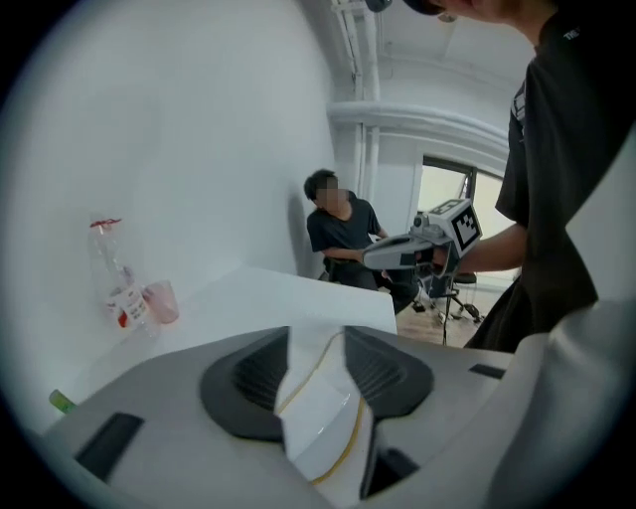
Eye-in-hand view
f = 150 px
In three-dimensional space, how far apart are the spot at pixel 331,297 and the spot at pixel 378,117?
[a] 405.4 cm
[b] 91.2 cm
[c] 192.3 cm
c
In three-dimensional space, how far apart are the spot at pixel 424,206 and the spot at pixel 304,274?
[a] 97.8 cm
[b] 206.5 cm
b
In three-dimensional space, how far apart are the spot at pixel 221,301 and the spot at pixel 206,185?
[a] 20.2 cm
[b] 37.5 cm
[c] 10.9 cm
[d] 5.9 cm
b
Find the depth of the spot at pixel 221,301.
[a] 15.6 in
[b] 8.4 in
a
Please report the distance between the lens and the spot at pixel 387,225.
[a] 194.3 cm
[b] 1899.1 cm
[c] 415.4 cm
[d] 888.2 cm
a
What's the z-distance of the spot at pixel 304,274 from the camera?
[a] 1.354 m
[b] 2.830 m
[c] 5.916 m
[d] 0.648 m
a
